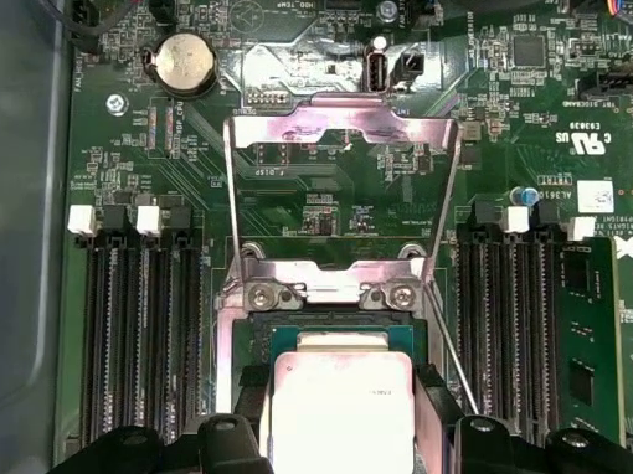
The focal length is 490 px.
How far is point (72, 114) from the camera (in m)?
0.169
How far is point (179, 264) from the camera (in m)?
0.163
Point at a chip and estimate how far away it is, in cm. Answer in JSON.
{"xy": [528, 46], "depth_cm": 17.8}
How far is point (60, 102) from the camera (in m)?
0.166
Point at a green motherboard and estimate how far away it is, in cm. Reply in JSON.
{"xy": [569, 102], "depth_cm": 17.7}
